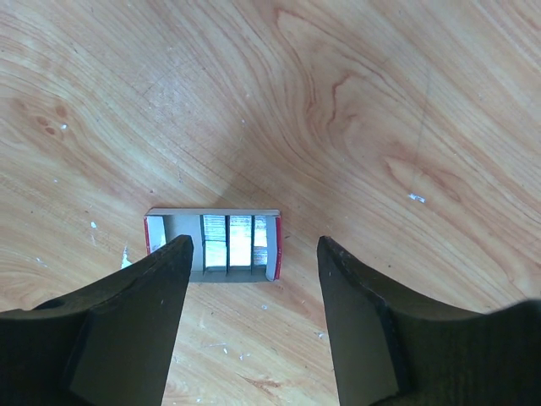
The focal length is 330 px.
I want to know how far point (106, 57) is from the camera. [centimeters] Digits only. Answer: 14.6
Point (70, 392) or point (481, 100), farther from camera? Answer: point (481, 100)
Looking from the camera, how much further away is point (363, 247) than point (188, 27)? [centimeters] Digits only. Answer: 3.6
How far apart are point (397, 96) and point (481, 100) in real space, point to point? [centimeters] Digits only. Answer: 4.0
